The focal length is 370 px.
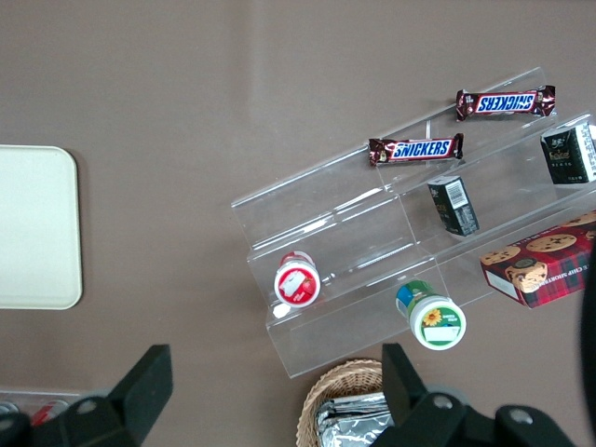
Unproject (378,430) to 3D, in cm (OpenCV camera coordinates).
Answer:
(10.8, 30.5, 53.9)

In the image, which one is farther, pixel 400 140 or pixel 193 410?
pixel 193 410

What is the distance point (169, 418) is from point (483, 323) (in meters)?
0.542

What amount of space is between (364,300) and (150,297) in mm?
343

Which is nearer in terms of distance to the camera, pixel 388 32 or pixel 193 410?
pixel 388 32

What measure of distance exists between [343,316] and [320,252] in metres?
0.123

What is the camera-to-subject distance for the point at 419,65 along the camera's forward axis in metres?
0.566

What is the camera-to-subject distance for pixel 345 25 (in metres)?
0.556

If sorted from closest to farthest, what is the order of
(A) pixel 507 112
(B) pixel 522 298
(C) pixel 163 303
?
1. (B) pixel 522 298
2. (A) pixel 507 112
3. (C) pixel 163 303

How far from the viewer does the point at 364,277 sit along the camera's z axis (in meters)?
0.587

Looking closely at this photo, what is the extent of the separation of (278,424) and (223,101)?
20.99 inches

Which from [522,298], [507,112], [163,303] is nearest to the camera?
[522,298]

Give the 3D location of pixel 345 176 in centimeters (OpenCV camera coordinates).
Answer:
(6.6, -6.9, 57.6)

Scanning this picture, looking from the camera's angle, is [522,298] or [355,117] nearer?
[522,298]

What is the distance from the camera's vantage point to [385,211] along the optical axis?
58.5 centimetres

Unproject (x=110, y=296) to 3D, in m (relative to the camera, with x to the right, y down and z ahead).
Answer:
(-0.309, 0.122, 0.594)

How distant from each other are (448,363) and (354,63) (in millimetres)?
506

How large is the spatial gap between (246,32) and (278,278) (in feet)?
1.256

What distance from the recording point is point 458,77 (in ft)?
1.870

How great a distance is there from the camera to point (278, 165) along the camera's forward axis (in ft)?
1.885

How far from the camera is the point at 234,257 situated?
590mm

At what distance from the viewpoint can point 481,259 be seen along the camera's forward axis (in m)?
0.449

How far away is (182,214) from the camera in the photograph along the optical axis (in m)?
0.581
